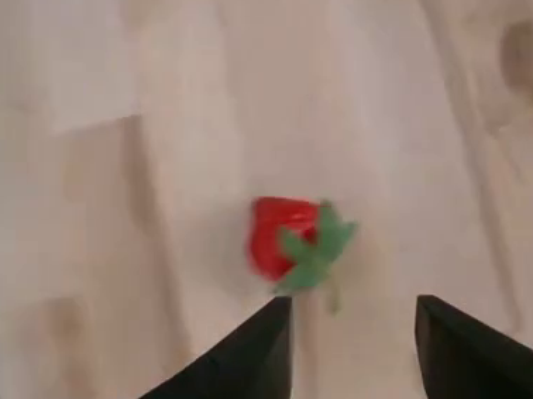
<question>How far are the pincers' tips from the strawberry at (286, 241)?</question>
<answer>It measures 4.9cm.</answer>
